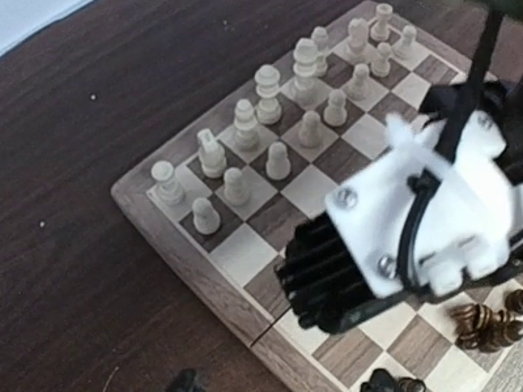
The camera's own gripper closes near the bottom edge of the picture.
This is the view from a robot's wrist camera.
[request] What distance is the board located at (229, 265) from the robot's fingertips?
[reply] Roughly 17.1 centimeters.
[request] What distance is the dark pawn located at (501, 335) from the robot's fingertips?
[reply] Roughly 17.3 centimeters.
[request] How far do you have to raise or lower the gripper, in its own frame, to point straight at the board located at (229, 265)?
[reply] 7.8 centimeters down.
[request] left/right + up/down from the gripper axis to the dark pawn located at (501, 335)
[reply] 12.0 centimeters to the right / 8.7 centimeters down.
